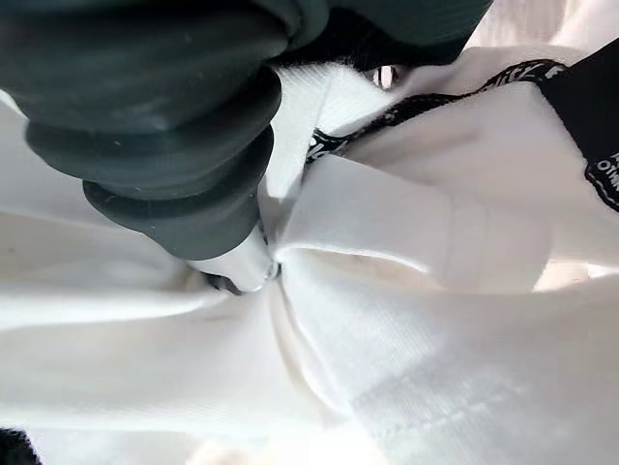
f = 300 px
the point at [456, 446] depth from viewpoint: 7.4 cm
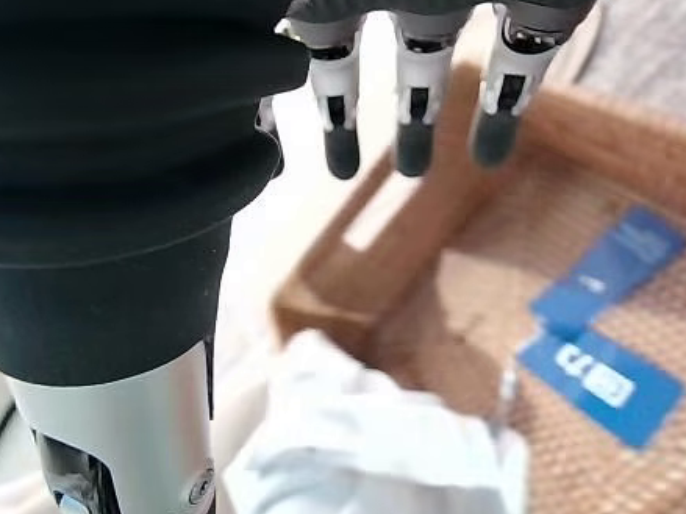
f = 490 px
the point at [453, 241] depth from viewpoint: 47.1 cm
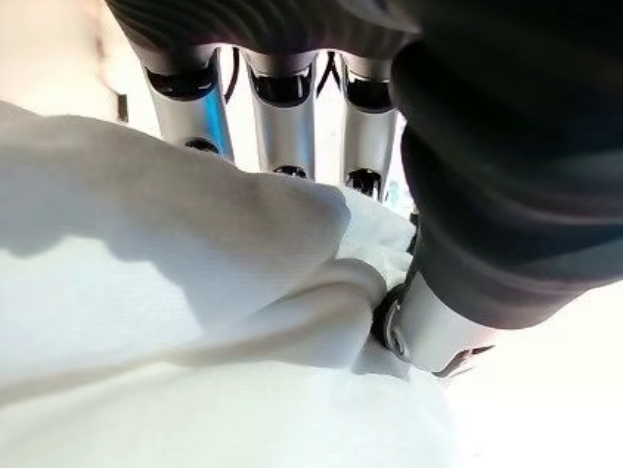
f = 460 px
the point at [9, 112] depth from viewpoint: 8.9 cm
